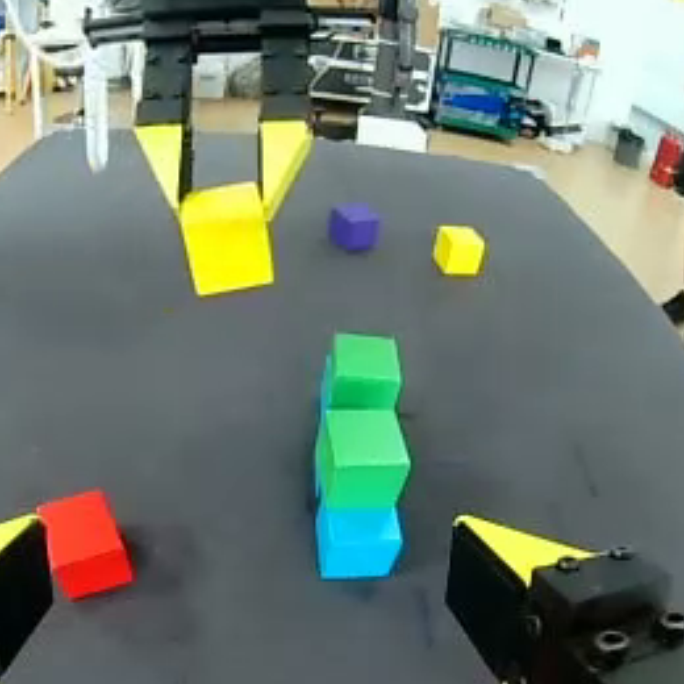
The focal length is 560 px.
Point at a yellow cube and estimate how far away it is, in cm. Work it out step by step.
Location: (227, 238)
Edge pixels: (216, 186), (235, 290)
Size in pixels = sqrt((235 - 216)^2 + (290 - 186)^2) = 106 px
Physical size: about 4.1 cm
Depth = focal length * physical size / size in pixels = 560 * 4.1 / 106 = 21.7 cm
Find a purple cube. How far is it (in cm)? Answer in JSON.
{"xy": [353, 224], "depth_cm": 43.8}
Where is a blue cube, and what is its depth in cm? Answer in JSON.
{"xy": [361, 545], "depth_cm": 20.8}
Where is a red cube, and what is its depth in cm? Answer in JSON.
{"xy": [85, 548], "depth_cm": 19.1}
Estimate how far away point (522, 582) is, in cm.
7.2
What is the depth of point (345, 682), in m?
0.182
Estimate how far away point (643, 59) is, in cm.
357.8
